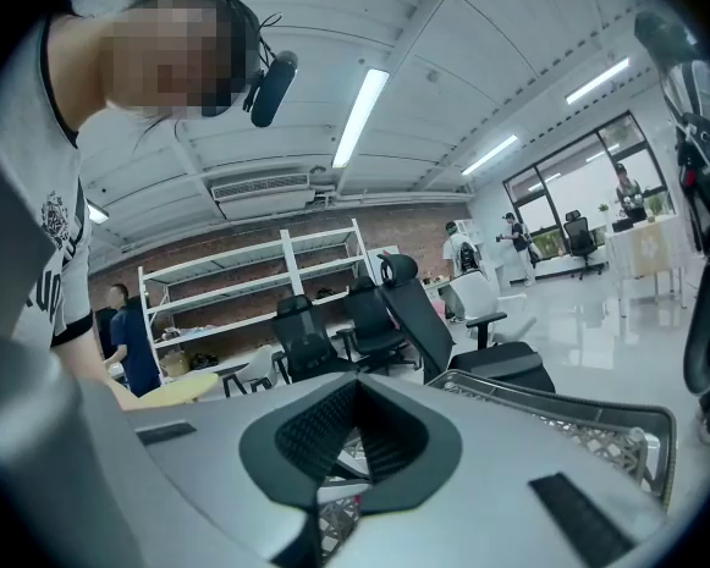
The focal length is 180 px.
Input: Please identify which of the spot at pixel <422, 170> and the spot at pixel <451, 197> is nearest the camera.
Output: spot at pixel <422, 170>
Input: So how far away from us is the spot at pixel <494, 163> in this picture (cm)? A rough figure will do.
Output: 271
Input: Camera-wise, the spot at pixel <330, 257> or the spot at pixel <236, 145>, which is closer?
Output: spot at pixel <236, 145>
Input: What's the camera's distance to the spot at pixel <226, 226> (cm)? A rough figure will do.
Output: 222
